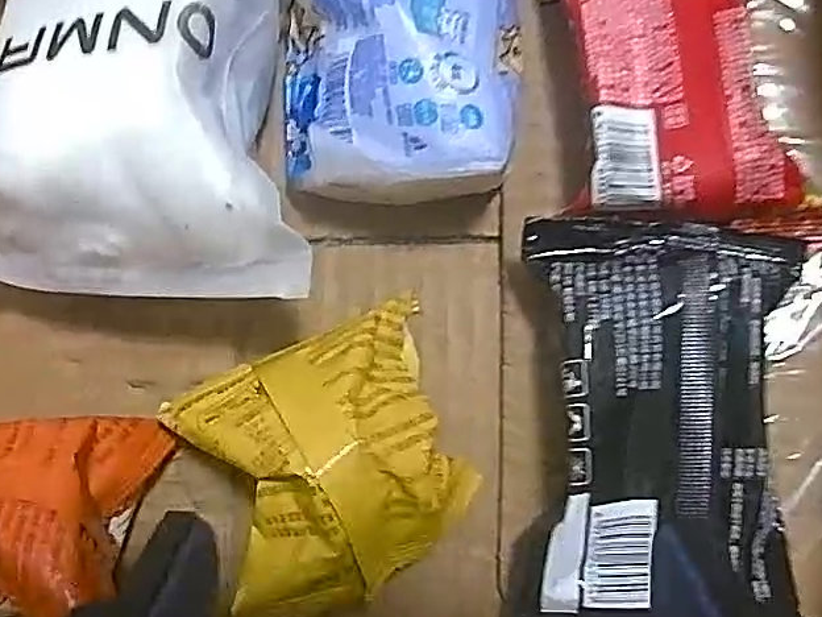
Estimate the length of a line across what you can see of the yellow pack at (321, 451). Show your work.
Physical size ≈ 7.1 cm
Edges: (284, 348), (374, 598)
Size in the image = √((374 − 284)² + (598 − 348)²) = 266 px
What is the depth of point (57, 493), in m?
0.20
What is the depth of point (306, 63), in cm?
23.6
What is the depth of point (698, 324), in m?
0.20
